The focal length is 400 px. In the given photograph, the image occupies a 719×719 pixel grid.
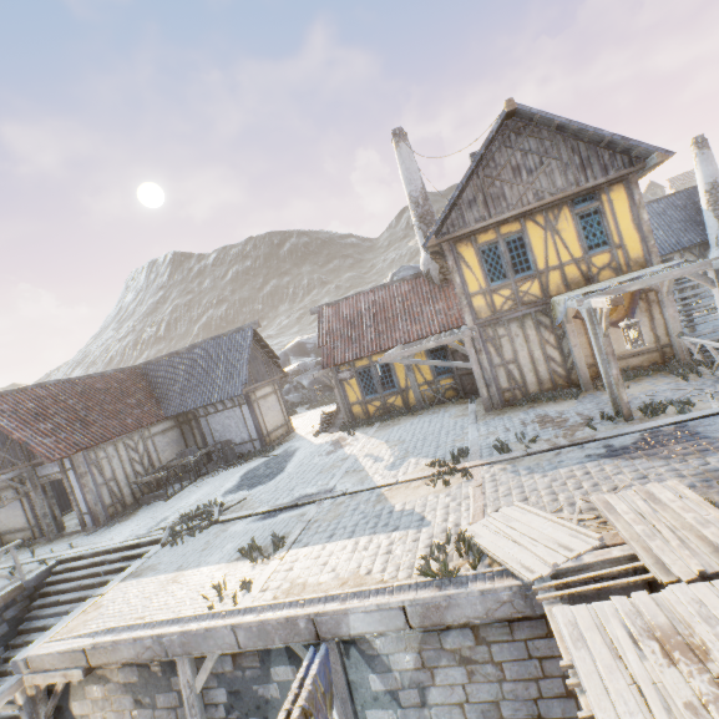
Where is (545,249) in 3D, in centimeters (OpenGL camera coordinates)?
(586, 346, -1228)

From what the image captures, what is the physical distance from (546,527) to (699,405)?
5.68 metres

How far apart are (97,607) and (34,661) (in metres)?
1.24

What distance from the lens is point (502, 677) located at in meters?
5.48

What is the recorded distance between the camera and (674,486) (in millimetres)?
5738

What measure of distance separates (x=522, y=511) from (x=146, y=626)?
6.97m

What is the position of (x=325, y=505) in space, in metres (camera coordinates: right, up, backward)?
(-0.84, -3.68, -10.20)

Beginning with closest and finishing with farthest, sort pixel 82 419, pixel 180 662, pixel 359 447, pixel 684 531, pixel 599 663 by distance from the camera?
pixel 599 663
pixel 684 531
pixel 180 662
pixel 359 447
pixel 82 419

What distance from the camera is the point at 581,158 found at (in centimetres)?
1147

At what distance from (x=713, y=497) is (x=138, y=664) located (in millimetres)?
9853

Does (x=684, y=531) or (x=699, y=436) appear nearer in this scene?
(x=684, y=531)

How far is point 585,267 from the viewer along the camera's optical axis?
12068 mm

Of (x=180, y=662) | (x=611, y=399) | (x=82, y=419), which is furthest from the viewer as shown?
(x=82, y=419)

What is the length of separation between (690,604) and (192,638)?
7008 mm

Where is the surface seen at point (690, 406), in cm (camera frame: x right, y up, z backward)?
(748, -106, -872)

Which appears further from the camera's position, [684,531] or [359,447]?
[359,447]

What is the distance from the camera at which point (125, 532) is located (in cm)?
1364

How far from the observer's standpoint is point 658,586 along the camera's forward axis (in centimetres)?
473

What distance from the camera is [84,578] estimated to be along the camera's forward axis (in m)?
12.2

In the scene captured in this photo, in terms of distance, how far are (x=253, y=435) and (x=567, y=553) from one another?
16103mm

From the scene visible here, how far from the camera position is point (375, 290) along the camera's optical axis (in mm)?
19021

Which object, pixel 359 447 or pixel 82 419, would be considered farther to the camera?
pixel 82 419

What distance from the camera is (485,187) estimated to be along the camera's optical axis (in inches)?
482
